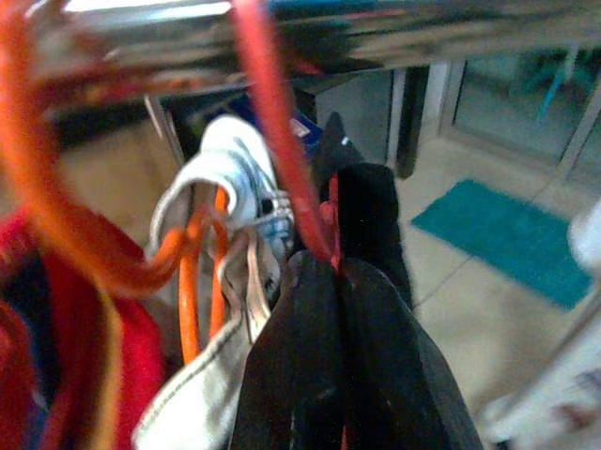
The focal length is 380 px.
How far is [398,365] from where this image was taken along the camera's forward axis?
6.1 cm

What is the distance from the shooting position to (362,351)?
0.064 metres

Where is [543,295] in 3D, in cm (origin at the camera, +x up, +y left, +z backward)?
(-17.5, -59.3, -93.3)

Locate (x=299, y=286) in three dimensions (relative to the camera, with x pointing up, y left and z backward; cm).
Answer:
(-1.2, 0.1, -7.5)

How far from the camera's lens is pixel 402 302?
0.242ft

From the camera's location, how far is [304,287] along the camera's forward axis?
0.244 ft

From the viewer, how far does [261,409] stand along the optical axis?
0.059 meters

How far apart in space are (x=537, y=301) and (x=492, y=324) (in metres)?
0.139

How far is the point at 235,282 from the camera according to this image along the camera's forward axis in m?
0.132

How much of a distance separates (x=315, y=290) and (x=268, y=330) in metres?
0.012

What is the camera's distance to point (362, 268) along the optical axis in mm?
81

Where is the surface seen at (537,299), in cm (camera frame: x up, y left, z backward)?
(-18.4, -57.8, -93.1)

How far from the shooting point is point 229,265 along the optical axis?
13.5 centimetres

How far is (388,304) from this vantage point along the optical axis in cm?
7.1
